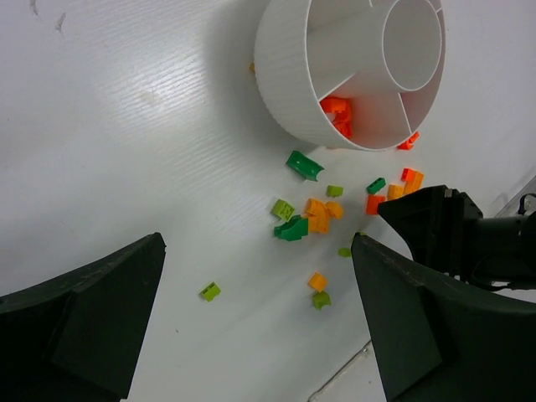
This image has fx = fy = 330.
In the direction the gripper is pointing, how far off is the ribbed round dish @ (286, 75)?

13.5 cm

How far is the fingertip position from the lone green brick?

17.8 cm

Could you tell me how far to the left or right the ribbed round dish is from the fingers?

Right by 1.8 cm

